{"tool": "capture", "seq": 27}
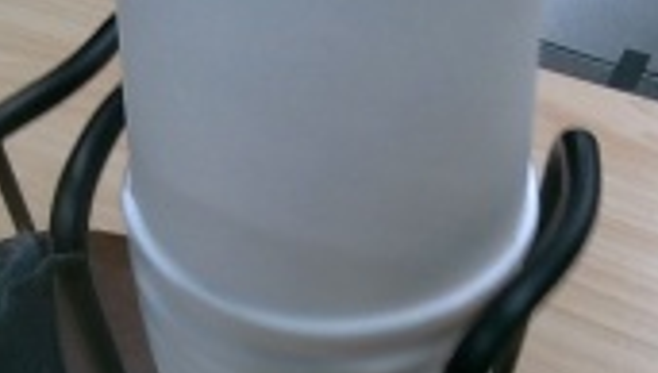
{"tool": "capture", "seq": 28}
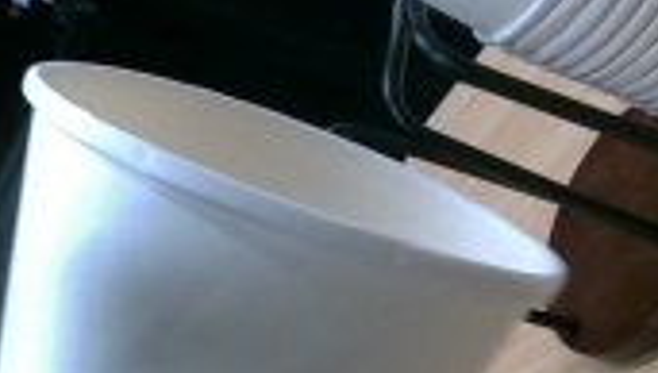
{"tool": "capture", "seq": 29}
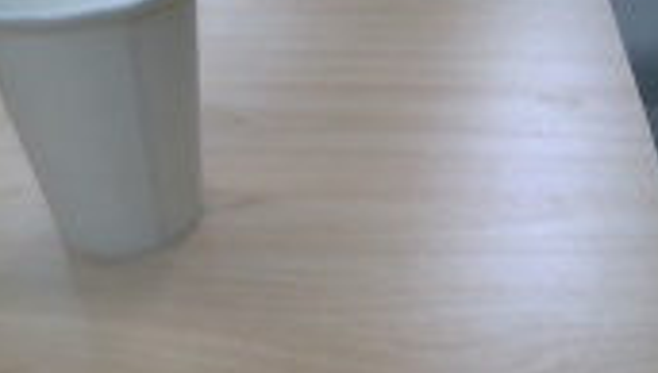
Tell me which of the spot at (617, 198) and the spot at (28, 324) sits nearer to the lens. The spot at (28, 324)
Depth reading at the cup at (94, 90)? 24.7 cm
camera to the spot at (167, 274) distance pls 27.7 cm
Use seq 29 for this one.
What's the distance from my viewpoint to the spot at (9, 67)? 24.5 cm
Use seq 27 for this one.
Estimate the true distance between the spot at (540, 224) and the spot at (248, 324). 5.1 cm
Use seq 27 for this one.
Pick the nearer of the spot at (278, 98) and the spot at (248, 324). The spot at (278, 98)
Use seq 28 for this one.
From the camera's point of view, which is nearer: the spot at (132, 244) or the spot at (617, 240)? The spot at (132, 244)
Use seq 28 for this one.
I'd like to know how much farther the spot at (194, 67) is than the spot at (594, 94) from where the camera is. 117.7 cm
